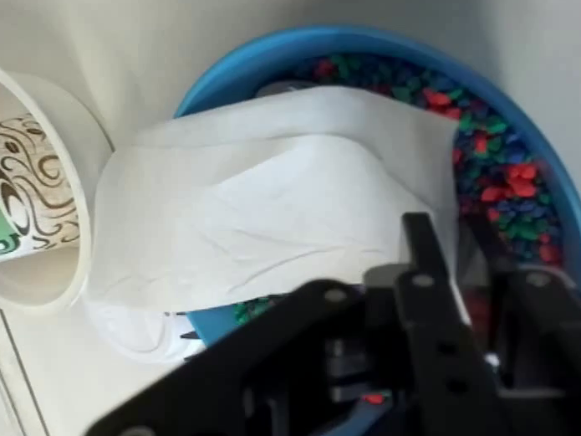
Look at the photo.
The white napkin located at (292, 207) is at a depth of 203 mm.
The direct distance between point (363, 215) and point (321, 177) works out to 18 mm.
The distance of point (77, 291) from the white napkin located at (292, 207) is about 193 mm.
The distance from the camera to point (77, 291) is 349 mm.
